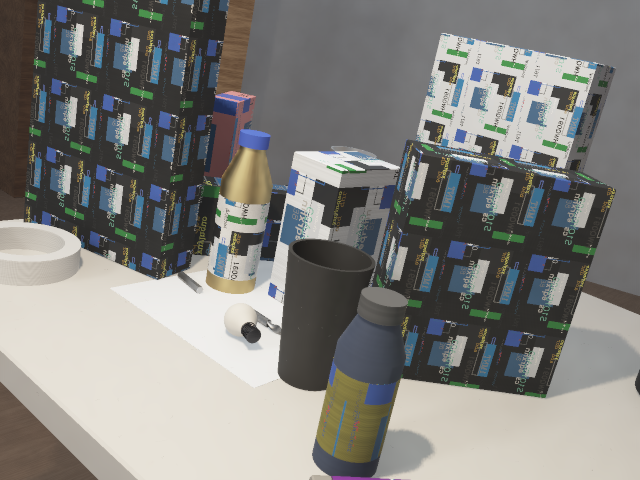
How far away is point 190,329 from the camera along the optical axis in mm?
600

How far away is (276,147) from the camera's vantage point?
4304 mm

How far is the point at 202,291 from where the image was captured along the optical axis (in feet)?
2.236

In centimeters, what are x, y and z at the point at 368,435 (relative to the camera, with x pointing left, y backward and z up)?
(-3.1, -43.4, -12.5)

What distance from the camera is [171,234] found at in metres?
0.682

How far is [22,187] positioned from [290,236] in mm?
2951

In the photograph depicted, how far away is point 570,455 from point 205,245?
438mm

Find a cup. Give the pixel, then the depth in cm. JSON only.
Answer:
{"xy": [318, 307], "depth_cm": 51.0}

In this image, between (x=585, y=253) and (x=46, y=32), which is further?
(x=46, y=32)

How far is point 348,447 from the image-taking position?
0.435m

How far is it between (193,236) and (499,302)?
32.5cm

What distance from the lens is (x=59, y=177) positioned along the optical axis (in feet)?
2.370

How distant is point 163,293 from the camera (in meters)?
0.659

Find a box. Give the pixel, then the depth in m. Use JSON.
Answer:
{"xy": [488, 264], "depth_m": 0.561}

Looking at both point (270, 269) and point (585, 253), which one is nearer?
point (585, 253)

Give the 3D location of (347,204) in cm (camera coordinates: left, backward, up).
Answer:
(-2.6, -64.1, 3.4)

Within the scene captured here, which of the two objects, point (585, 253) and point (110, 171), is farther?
point (110, 171)

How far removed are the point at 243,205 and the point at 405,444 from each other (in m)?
0.282

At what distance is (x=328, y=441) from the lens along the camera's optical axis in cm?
44.1
